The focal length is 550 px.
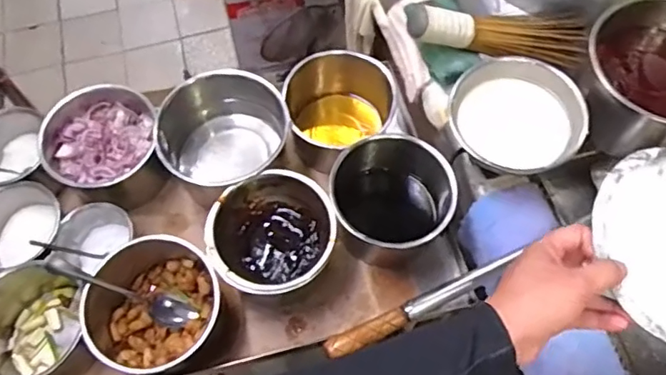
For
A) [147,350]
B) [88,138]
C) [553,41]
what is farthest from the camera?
[553,41]

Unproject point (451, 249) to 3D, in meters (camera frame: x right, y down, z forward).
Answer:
(0.159, 0.083, 0.743)

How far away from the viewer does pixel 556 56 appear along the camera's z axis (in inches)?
33.51

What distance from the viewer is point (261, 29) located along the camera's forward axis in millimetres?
1720

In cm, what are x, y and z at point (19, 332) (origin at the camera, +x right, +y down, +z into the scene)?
(-41.0, 19.0, 71.3)

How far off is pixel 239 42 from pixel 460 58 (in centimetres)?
106.8

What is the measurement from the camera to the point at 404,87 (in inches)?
34.18

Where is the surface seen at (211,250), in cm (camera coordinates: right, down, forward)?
(-14.4, 7.4, 65.0)

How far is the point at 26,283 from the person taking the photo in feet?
2.43

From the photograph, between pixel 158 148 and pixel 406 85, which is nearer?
pixel 158 148

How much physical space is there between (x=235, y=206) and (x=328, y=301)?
180mm

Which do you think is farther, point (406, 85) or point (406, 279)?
point (406, 85)

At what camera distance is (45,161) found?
743 mm

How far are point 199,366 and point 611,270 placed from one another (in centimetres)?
49.1

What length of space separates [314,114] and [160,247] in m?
0.31

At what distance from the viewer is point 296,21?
60.75 inches

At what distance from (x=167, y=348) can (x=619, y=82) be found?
0.70 meters

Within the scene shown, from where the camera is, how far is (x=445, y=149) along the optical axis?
816 millimetres

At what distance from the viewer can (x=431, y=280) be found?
735mm

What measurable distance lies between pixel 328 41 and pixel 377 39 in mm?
668

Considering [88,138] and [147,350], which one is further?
[88,138]

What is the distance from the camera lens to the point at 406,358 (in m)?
0.43

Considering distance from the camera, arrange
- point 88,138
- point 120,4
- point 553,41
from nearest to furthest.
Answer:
1. point 88,138
2. point 553,41
3. point 120,4
